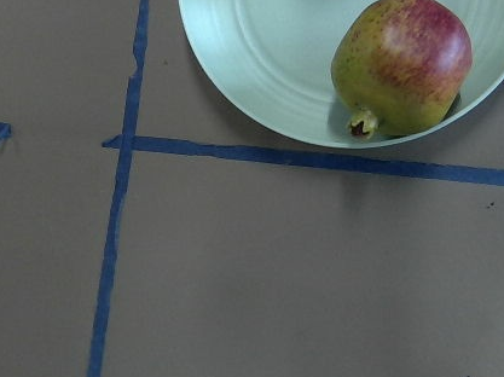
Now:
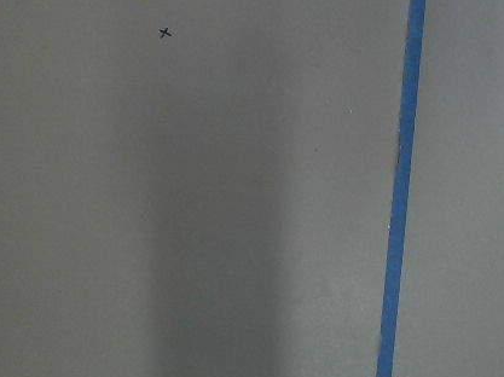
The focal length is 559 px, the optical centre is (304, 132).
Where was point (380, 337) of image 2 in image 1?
out of view
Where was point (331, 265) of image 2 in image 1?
out of view
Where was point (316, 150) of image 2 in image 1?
out of view
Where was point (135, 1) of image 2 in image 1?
[431, 341]
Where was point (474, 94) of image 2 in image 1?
out of view
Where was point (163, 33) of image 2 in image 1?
out of view
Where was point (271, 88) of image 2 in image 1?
out of view
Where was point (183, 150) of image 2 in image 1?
out of view
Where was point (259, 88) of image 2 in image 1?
out of view
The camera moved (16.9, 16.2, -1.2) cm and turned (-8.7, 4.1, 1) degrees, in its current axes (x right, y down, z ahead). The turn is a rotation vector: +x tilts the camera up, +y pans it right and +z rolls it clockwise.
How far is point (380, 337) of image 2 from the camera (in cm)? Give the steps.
Same point in image 1: out of view, so can't triangulate
Depth ≈ 37.4 cm
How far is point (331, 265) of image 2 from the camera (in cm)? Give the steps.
Same point in image 1: out of view, so can't triangulate
Depth ≈ 37.4 cm
